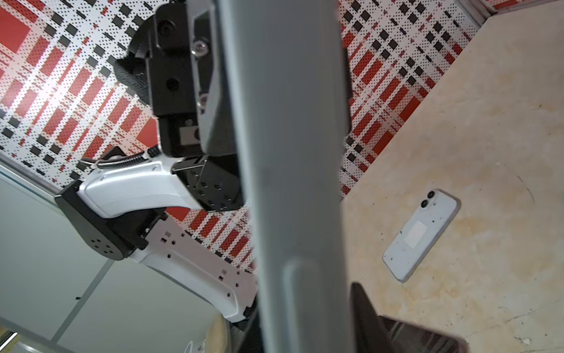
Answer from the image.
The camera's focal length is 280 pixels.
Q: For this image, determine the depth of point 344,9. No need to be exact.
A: Approx. 26 inches
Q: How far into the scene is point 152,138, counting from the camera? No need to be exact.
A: Approx. 30 inches
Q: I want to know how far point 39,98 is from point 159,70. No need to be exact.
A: Approx. 31 inches
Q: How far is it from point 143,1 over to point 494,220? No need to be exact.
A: Approx. 31 inches
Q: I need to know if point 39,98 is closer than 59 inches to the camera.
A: Yes
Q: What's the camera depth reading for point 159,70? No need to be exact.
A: Approx. 6 inches
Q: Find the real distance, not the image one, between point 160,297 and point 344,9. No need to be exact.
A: Approx. 37 inches
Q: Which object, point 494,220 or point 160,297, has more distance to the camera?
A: Point 160,297
